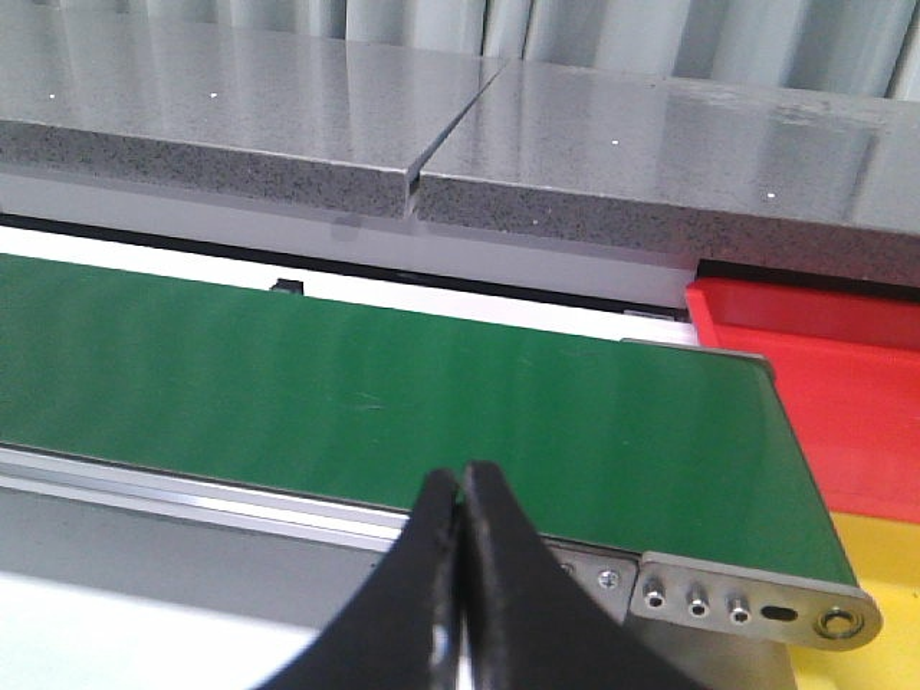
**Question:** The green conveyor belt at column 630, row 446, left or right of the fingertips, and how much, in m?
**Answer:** Right: 0.07 m

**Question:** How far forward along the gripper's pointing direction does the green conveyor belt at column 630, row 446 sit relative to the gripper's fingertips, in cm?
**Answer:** Roughly 17 cm

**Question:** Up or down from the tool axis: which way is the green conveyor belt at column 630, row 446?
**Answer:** Down

